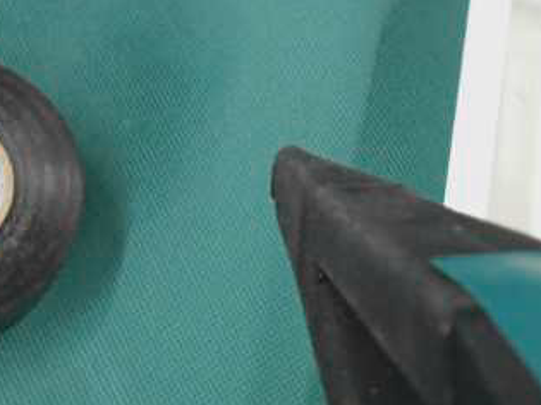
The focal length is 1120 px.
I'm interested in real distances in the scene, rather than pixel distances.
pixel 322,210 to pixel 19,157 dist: 14.5 centimeters.
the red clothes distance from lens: No red clothes visible.
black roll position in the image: 40,196
